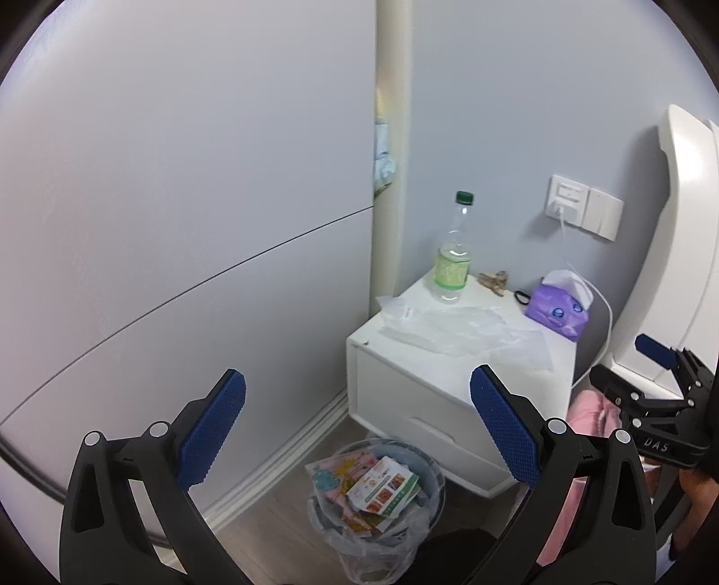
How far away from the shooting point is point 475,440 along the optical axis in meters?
0.368

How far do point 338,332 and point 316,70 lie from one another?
58.2 cm

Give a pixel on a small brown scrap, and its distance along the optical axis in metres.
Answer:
(494, 281), 0.565 metres

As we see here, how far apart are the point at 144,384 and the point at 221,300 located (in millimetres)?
179

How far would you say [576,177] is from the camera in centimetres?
37.6

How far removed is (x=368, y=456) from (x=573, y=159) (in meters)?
0.719

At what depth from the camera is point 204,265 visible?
0.343 metres

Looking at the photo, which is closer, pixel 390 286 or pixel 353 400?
pixel 353 400

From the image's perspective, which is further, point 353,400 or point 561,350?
point 353,400

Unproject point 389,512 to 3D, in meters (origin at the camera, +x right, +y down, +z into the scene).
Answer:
(0.066, 0.408, 0.396)

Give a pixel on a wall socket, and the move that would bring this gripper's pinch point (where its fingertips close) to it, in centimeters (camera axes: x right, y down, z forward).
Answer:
(568, 200), offset (42.1, -21.5, 27.5)

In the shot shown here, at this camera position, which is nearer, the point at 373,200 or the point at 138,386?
the point at 138,386

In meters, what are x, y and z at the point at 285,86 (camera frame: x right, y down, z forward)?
(-0.104, -0.310, 0.325)

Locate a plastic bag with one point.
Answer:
(375,555)

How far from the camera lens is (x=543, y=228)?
472 millimetres

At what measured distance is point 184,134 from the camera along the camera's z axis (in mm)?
246

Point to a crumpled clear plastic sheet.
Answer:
[467, 333]

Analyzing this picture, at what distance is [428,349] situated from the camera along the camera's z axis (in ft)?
1.401

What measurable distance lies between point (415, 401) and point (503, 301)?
0.297 metres

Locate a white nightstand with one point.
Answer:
[404,387]

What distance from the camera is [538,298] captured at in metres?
0.460

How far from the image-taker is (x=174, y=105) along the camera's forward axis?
0.216 m

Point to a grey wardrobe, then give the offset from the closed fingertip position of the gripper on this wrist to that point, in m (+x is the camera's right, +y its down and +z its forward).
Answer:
[179, 225], offset (-0.219, -0.119, 0.163)
